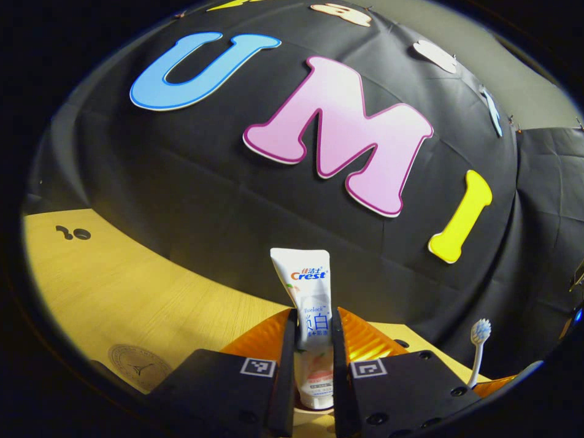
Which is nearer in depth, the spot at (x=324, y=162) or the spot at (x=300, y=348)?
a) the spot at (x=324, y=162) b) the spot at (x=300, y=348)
b
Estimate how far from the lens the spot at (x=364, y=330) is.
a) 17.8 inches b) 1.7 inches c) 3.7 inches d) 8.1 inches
c
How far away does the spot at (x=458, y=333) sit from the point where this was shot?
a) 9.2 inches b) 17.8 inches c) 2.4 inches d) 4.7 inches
b
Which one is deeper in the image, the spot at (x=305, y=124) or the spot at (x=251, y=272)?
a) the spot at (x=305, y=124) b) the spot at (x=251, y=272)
b
